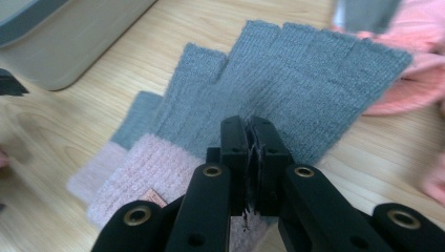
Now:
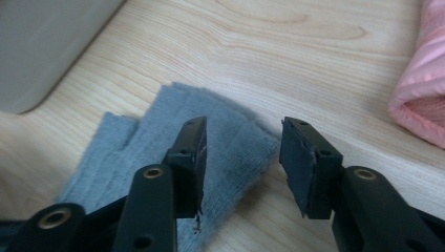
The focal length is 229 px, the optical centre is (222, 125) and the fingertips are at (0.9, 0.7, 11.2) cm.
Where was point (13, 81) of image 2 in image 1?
[60, 64]
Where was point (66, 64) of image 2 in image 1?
[95, 57]
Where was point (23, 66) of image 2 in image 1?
[69, 54]
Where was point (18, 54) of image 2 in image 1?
[68, 45]
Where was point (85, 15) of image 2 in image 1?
[113, 23]
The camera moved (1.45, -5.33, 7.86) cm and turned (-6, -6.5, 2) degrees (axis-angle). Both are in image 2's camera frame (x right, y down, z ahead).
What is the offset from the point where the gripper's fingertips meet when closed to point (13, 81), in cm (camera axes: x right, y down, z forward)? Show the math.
Same point in image 1: (60, 64)
Lens distortion: small
Corrected for the turn = (60, 64) rotated by (6, 6.5, -2) degrees = (90, 48)
Shift in x = 90 - 13 = 77 px
Pixels from centre = 90 - 222 = -132 px
Depth = (focal length * move right - pixels from centre * move ahead) / shift = (229 * 1.45 - (-132) * 7.86) / 77 = (332.05 - (-1037.52)) / 77 = 1369.57 / 77 = 17.8 cm
Right of the camera: about -16.4 cm
Down from the camera: about -3.5 cm
From the fingertips = (right, down, depth) - fingertips = (-16.4, -3.5, 17.8) - (0.9, 0.7, 11.2) = (-17.3, -4.2, 6.6) cm
Between the fingers? no
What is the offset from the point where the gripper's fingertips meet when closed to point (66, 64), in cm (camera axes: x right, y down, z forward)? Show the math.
Same point in image 1: (95, 57)
Lens distortion: small
Corrected for the turn = (95, 57) rotated by (6, 6.5, -2) degrees = (121, 39)
Shift in x = 121 - 66 = 55 px
Pixels from centre = 121 - 222 = -101 px
Depth = (focal length * move right - pixels from centre * move ahead) / shift = (229 * 1.45 - (-101) * 7.86) / 55 = (332.05 - (-793.86)) / 55 = 1125.91 / 55 = 20.5 cm
Right of the camera = (x - centre x) * depth / focal length = (66 - 222) * 20.5 / 229 = -14.0 cm
Down from the camera = (y - centre y) * depth / focal length = (64 - 125) * 20.5 / 229 = -5.5 cm
From the fingertips = (right, down, depth) - fingertips = (-14.0, -5.5, 20.5) - (0.9, 0.7, 11.2) = (-14.9, -6.2, 9.3) cm
Between the fingers? no
